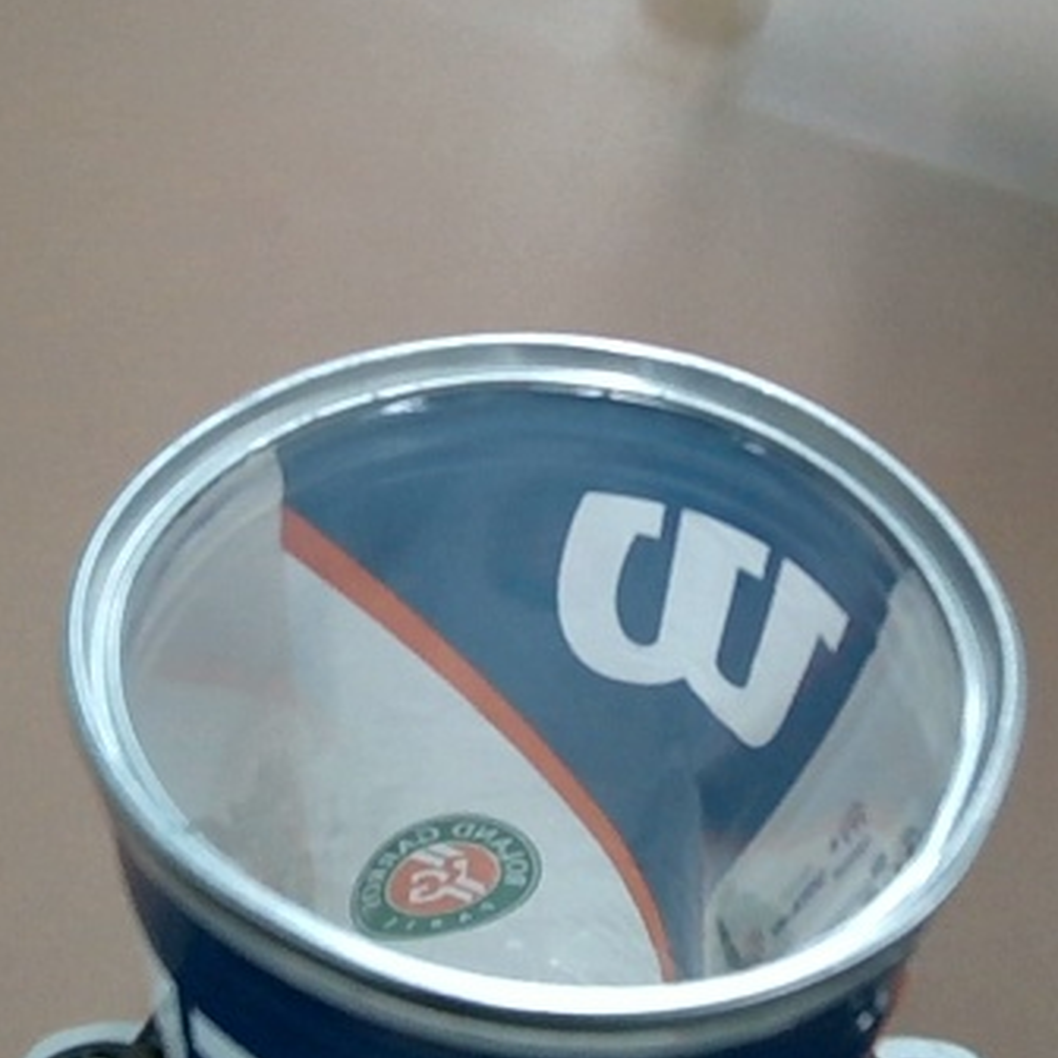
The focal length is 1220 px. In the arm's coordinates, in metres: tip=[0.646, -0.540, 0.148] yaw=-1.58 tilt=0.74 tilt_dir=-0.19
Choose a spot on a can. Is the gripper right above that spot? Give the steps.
Can: pixel (549, 694)
Going straight down, the gripper lands at: (506, 1004)
Error right in the picture ≈ 0.001 m
Error up in the picture ≈ 0.026 m
Picture right, in the arm's axes = (cos(yaw), sin(yaw)) = (cos(-1.58), sin(-1.58)) = (-0.009, -1.000)
Picture up, in the arm's axes = (-sin(yaw), cos(yaw)) = (1.000, -0.009)
Move = error right × picture right + error up × picture up = 0.001 × (-0.009, -1.000) + 0.026 × (1.000, -0.009) = (0.026, -0.001) m
Goal = tip + move = (0.646, -0.540) + (0.026, -0.001) = (0.672, -0.541) m
Distance to move = √(0.026² + (-0.001)²) = 0.026 m
Lined up (within 0.02 m)? 0.026 ≥ 0.02, so no
